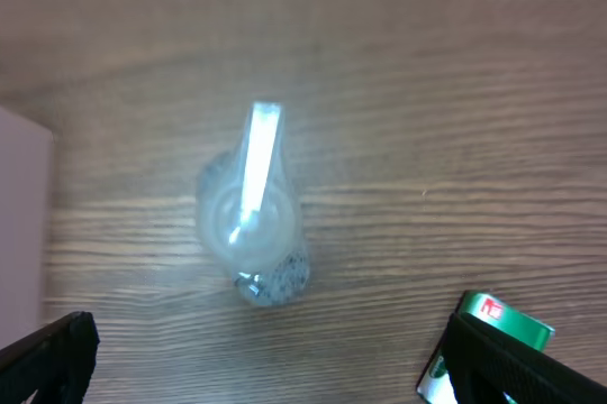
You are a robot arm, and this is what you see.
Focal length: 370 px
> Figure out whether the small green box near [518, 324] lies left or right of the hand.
The small green box near [518, 324]? right.
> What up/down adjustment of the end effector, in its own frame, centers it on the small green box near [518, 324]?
The gripper should go 10.9 cm down.
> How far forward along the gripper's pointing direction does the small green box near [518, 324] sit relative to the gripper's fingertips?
11.9 cm more.
